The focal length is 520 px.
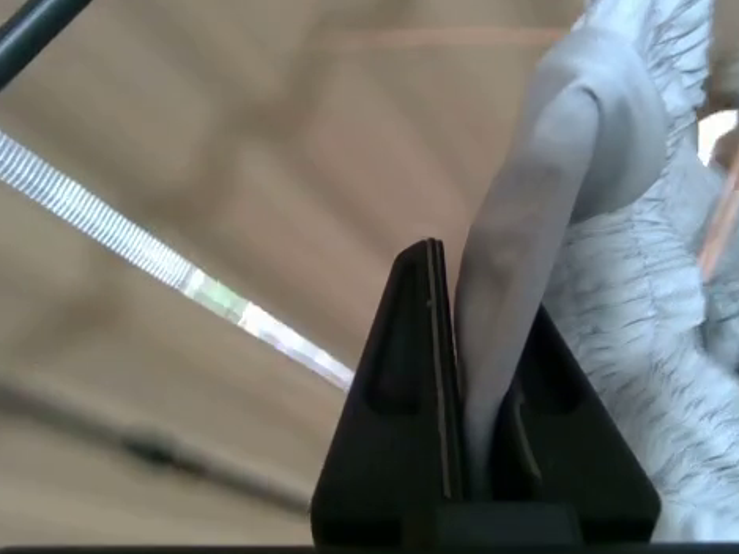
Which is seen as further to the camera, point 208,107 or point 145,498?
point 145,498

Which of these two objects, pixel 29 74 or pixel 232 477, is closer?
pixel 29 74

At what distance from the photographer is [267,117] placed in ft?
2.100

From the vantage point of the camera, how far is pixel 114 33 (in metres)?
0.530

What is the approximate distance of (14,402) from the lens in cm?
66.1

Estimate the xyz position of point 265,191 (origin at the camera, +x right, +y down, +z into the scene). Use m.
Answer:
(-0.134, -0.112, 0.684)

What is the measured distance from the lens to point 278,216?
71.0 centimetres

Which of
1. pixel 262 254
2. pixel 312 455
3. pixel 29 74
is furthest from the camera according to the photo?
pixel 312 455

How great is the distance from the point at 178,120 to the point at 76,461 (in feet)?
1.624

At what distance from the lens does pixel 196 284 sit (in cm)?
70.1

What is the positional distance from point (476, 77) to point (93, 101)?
0.512 metres

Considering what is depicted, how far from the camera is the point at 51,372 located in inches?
25.82

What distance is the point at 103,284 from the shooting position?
649 millimetres

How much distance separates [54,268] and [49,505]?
36.7cm

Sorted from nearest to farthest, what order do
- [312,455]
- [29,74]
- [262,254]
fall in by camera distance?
[29,74] < [262,254] < [312,455]

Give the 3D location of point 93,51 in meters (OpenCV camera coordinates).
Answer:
(-0.272, -0.225, 0.532)

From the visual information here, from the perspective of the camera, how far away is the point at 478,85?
0.778 meters

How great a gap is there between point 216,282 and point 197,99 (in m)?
0.240

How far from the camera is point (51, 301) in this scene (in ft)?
2.065

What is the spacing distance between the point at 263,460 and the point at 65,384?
36.2 cm

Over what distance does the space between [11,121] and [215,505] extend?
0.675 metres

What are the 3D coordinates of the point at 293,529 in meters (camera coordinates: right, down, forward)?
(-0.151, 0.512, 1.043)

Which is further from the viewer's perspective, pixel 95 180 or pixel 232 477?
pixel 232 477
